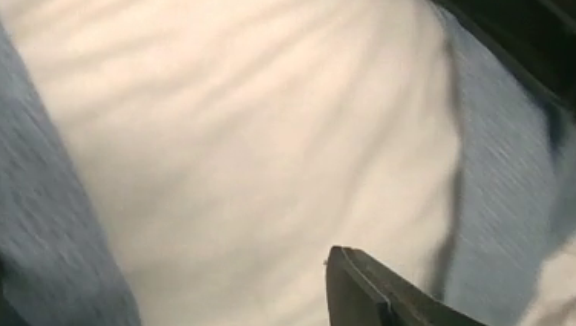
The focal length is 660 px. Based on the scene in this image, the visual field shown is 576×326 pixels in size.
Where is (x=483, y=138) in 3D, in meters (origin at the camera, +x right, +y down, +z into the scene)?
(0.068, -0.008, 0.245)

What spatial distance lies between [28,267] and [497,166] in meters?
0.17

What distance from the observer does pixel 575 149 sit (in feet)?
0.86

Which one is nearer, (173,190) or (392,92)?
(173,190)

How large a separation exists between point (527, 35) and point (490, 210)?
0.205 ft

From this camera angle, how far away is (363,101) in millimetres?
218

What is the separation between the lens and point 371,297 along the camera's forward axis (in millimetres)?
117

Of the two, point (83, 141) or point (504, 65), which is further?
point (504, 65)

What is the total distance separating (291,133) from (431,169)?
0.206 feet

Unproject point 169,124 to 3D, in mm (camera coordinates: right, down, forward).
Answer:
(-33, -10, 180)

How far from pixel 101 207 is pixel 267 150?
0.171 feet

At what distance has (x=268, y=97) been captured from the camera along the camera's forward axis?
0.20m

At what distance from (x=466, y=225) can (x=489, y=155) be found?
1.04 inches

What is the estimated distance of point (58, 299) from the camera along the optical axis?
0.16 m

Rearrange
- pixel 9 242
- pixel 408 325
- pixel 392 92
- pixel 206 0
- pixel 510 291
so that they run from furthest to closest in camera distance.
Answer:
pixel 510 291, pixel 392 92, pixel 206 0, pixel 9 242, pixel 408 325

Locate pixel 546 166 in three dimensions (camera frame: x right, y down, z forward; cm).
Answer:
(9.1, 0.1, 25.1)

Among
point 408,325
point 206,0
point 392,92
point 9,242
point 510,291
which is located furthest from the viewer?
point 510,291

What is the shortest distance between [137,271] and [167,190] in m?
0.03

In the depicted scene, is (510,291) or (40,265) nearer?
(40,265)

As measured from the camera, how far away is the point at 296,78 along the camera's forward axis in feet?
0.66

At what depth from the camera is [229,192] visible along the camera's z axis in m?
0.20

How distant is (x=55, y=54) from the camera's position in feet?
0.54

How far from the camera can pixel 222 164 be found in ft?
0.63
